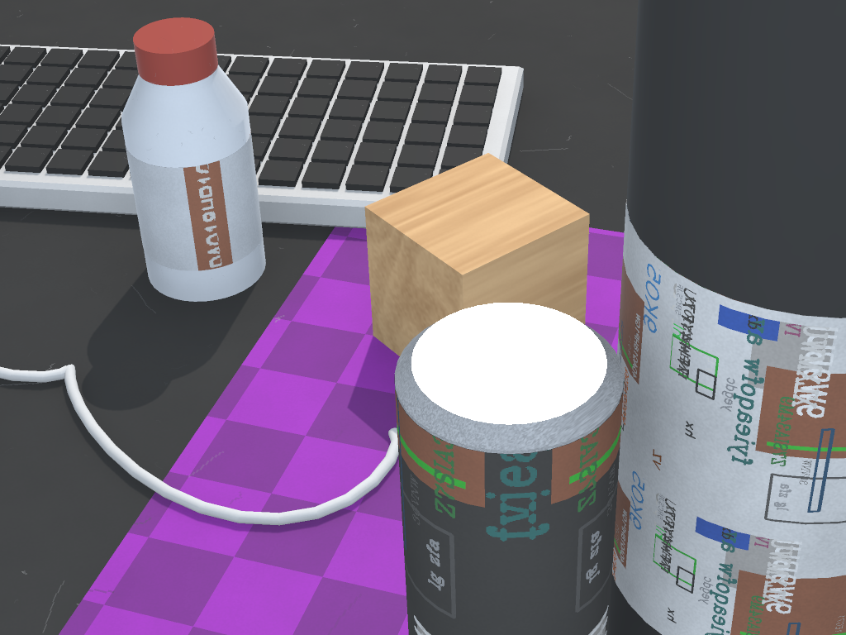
Input: How much is the distance from the bottle at x=192, y=165 to the spot at x=314, y=511? Use inches. Roughly is fine.
Output: ~6 inches
Input: At what distance from the camera does the block at x=472, y=249 appear? Use inches. Roughly is fine.
Output: ~20 inches
Input: camera to the spot at x=604, y=625 distance pls
Use inches. Roughly is fine.
Output: ~15 inches
Input: distance camera the bottle at x=192, y=165
Use inches. Roughly is fine.
Output: ~22 inches
Input: i need the depth for the spot at x=642, y=108
Use inches. Roughly is fine.
Output: ~13 inches
